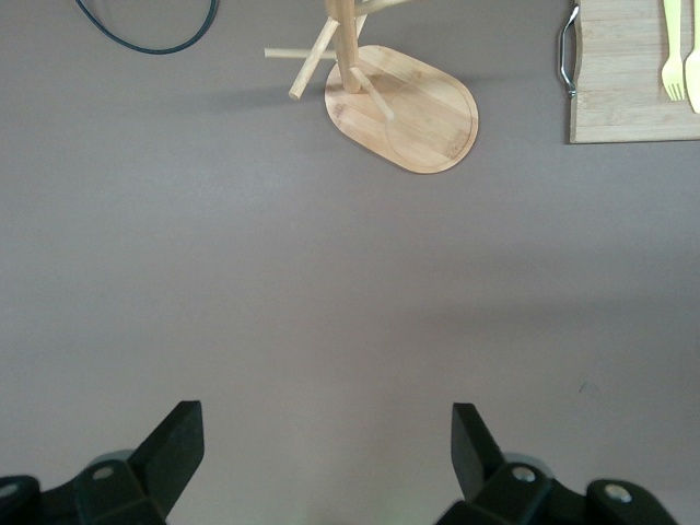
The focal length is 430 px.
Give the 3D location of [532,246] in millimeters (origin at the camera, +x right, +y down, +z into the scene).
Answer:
(258, -30, 610)

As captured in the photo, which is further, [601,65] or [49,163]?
[49,163]

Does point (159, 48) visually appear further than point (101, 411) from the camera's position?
No

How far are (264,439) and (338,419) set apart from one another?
122 millimetres

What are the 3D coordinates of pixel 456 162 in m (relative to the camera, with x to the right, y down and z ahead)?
(0.143, -0.146, 0.588)

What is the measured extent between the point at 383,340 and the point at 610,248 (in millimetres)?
355

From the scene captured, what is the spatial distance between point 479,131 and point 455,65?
9.7cm

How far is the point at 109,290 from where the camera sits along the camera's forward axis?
2.096 feet

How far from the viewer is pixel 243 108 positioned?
23.52 inches

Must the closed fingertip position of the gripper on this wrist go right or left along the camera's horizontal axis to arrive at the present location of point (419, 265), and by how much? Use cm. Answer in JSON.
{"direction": "right", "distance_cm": 10.7}

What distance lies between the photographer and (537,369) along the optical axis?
0.633 metres

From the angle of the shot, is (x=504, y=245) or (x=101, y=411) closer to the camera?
(x=504, y=245)

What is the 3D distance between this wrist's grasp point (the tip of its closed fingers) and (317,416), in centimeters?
52.0

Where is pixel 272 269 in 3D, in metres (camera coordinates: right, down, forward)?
(-0.119, 0.004, 0.626)

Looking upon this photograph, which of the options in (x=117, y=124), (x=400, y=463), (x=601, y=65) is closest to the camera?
(x=601, y=65)

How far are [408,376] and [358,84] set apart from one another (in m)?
0.423

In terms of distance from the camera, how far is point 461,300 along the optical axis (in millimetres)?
623

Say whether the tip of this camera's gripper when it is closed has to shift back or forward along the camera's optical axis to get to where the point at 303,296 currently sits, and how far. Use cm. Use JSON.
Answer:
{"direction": "forward", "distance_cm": 46.6}

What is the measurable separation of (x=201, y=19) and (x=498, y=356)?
64.2cm

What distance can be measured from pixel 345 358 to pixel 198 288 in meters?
0.244

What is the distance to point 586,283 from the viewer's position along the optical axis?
0.614 meters

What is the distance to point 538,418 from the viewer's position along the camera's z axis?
643 mm

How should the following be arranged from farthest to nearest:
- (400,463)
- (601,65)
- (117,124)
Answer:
1. (400,463)
2. (117,124)
3. (601,65)

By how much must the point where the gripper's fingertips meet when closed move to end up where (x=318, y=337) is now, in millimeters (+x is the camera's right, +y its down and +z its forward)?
(-42, 43, 474)

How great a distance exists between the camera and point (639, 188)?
594 millimetres

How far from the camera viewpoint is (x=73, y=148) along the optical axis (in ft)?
2.009

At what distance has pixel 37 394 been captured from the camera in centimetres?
66.5
